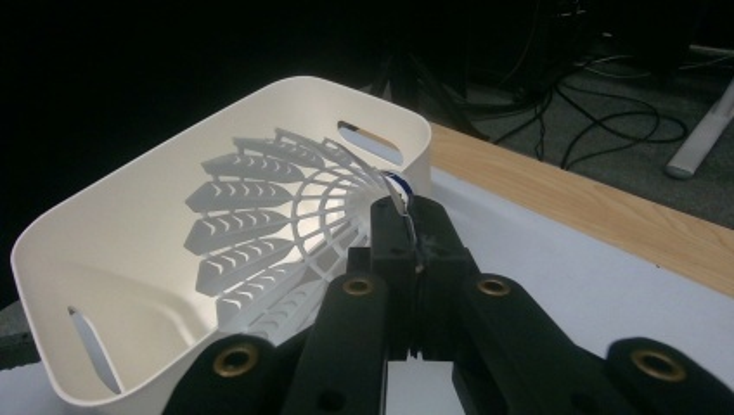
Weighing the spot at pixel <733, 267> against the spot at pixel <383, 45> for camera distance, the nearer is the spot at pixel <733, 267>.
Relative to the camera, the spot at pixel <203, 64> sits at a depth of 1.12 m.
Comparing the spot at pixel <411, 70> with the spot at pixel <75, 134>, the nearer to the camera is the spot at pixel <75, 134>.
